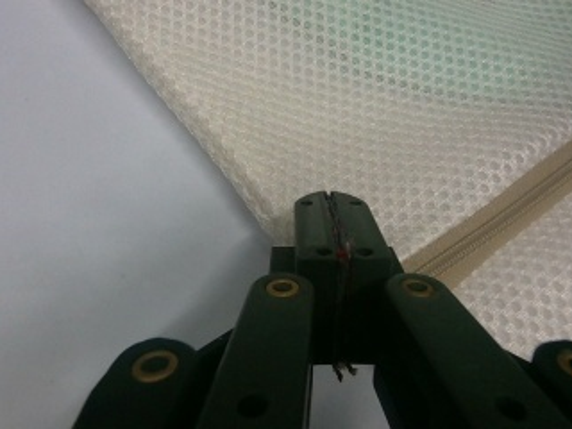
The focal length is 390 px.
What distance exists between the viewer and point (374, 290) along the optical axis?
2.96 inches

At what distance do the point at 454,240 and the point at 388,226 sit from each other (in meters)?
0.02

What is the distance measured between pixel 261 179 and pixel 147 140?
0.146 feet

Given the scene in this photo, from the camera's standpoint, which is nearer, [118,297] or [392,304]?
[392,304]

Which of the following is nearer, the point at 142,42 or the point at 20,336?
the point at 20,336

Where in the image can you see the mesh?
(412, 108)

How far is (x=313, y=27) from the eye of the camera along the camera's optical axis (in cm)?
14.9

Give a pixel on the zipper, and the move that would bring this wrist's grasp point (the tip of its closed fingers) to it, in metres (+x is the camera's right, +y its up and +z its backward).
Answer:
[538, 168], offset (0.067, 0.016, -0.008)

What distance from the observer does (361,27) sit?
0.15 meters

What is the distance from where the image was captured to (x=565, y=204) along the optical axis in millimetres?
118

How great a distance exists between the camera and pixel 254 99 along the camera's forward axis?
130mm

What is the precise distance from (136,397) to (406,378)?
4.0cm

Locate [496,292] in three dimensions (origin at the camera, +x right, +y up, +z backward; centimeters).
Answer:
(5.4, -2.0, -9.9)

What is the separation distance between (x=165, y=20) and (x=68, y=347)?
114 mm

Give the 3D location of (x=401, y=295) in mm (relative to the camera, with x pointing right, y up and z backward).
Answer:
(20, -14, -68)

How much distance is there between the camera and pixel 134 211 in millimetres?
118

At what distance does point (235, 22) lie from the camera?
147mm

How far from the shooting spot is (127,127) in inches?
5.15

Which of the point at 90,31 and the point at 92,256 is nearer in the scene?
the point at 92,256
